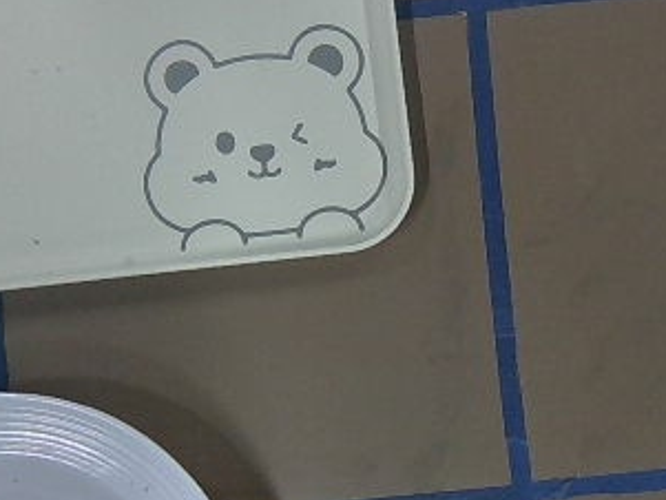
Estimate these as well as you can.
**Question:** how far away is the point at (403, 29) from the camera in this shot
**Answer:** 50.7 cm

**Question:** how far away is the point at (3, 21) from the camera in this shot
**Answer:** 53.1 cm

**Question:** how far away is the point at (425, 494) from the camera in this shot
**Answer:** 48.3 cm

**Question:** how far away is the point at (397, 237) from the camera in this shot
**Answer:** 49.7 cm

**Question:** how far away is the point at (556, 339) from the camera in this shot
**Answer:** 48.2 cm

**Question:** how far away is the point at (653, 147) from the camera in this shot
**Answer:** 48.6 cm

